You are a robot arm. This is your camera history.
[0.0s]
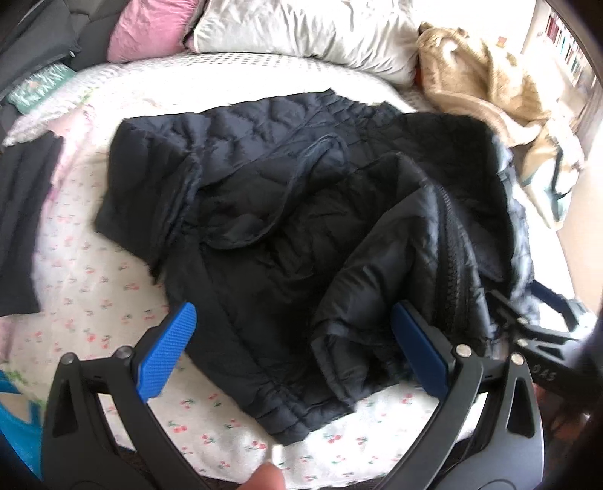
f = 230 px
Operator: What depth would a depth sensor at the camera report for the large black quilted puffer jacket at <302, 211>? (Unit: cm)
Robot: I'd estimate 23.6 cm.
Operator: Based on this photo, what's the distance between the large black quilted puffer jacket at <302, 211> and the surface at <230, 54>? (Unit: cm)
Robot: Somewhere around 68.1 cm.
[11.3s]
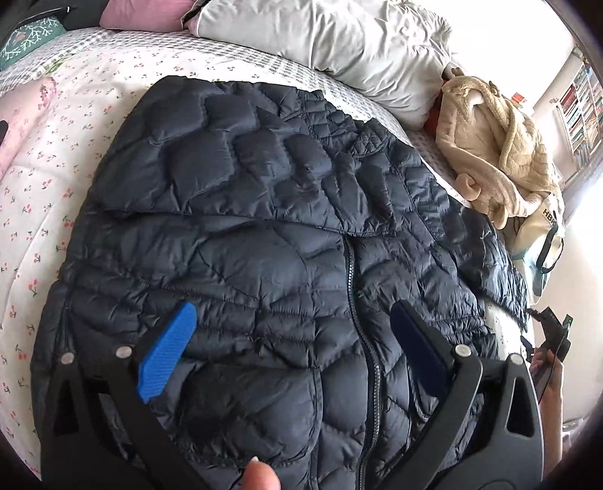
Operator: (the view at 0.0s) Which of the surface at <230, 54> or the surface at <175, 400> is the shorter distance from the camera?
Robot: The surface at <175, 400> is nearer the lens.
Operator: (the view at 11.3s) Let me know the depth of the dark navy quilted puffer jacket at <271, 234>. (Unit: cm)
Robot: Estimated at 20.7 cm.
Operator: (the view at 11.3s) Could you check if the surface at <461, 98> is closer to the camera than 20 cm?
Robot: no
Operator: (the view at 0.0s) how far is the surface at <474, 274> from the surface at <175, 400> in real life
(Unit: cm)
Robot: roughly 27.8 cm
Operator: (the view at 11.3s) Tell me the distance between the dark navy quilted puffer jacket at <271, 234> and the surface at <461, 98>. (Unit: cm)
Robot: Straight line: 68.1 cm.
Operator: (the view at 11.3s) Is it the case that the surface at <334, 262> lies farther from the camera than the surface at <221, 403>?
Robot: yes
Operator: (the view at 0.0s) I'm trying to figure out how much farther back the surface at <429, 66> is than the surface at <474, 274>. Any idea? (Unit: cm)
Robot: The surface at <429, 66> sits 38.7 cm further back.
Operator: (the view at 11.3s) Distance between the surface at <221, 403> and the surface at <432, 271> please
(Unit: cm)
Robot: It comes to 29.7 cm.
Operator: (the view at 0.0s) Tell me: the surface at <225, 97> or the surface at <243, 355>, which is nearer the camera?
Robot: That would be the surface at <243, 355>.
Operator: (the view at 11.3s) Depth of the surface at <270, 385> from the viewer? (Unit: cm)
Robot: Roughly 13.5 cm from the viewpoint.
